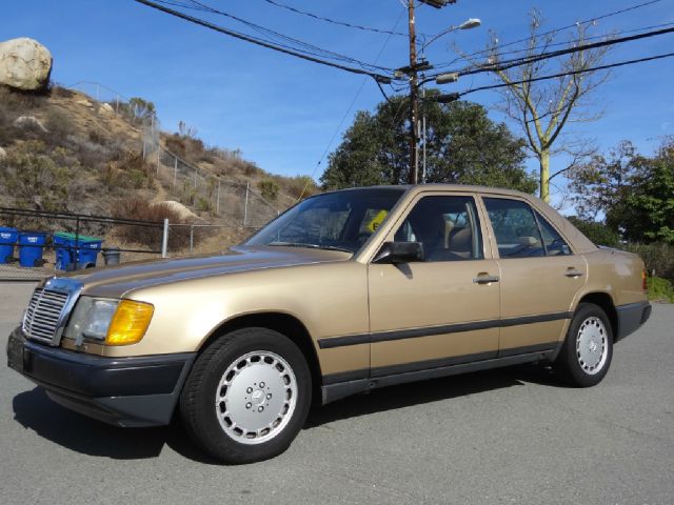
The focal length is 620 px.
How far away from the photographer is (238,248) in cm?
469

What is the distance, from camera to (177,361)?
3.24 m

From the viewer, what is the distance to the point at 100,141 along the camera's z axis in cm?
3034

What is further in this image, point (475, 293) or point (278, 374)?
point (475, 293)

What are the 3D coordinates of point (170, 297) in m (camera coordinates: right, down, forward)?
(-0.88, 0.24, 3.29)

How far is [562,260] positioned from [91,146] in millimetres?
27130

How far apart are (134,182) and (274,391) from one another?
24067 millimetres

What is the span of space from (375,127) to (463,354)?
928 inches

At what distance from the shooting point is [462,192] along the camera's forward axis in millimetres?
4840

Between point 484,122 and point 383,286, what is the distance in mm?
24884

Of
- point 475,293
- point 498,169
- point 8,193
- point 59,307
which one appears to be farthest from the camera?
point 498,169

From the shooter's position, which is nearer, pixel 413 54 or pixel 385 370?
pixel 385 370

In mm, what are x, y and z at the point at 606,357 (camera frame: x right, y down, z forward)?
(2401, 935, 5566)

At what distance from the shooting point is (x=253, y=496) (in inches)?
123

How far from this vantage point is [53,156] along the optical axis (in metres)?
25.5

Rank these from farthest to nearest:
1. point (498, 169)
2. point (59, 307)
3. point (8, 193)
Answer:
point (498, 169) → point (8, 193) → point (59, 307)

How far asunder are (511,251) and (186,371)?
110 inches

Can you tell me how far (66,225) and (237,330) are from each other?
18.1m

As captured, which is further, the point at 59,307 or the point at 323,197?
the point at 323,197

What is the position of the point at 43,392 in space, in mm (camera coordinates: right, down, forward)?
(-2277, 1092, 4844)

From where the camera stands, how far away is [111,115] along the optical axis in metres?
36.4

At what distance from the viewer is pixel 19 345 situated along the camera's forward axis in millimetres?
3664

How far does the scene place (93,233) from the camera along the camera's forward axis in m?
20.5
